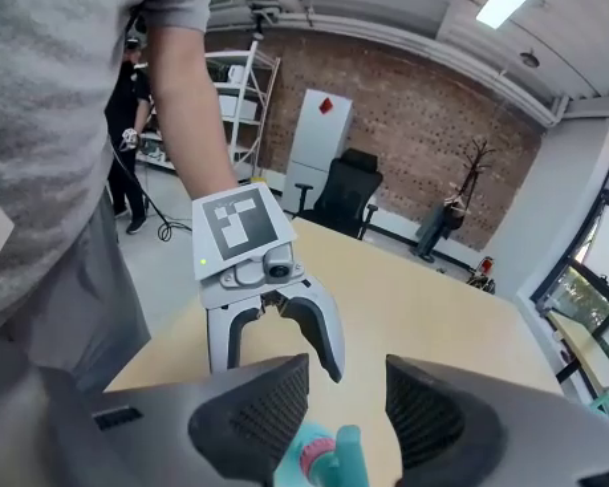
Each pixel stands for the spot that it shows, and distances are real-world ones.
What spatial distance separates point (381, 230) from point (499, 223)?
1.884 m

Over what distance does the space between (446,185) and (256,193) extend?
3.039 meters

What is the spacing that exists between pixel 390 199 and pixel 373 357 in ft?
9.149

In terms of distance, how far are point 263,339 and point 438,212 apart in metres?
2.765

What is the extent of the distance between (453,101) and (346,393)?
10.630 feet

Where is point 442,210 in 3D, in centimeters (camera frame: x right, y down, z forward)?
(180.2, -47.5, 225.8)

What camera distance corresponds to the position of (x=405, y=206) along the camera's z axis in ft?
8.773

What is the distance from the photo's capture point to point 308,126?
219.4 cm

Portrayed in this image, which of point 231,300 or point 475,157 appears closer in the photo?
point 231,300

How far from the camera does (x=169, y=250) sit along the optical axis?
1712 millimetres

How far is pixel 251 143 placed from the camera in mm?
3074

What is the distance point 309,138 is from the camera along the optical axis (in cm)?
224.6

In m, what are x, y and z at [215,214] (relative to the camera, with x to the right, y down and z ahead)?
(-0.075, -0.025, 0.168)

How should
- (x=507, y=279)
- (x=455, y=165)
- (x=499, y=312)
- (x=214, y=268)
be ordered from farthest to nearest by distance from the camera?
(x=455, y=165), (x=507, y=279), (x=499, y=312), (x=214, y=268)

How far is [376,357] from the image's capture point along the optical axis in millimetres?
319

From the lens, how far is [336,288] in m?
0.464

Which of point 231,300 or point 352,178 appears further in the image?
point 352,178

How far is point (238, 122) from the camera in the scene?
2.435 meters

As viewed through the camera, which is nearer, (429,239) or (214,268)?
(214,268)

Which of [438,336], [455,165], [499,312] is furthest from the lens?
[455,165]

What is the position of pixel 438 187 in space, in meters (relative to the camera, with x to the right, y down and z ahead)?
(1.847, -0.828, 2.393)

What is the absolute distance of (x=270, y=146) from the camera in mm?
3066

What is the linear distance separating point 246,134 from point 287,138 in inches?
26.75
